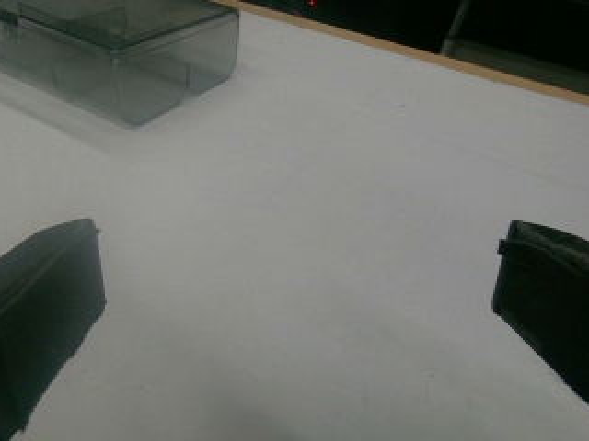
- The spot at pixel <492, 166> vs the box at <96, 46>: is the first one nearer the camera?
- No
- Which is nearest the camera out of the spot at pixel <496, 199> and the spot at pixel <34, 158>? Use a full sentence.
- Of the spot at pixel <496, 199> and the spot at pixel <34, 158>, nearest the camera position is the spot at pixel <34, 158>.
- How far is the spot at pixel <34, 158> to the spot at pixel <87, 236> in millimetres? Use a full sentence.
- distance from the spot at pixel <34, 158> to the spot at pixel <87, 236> is roughly 173 millimeters
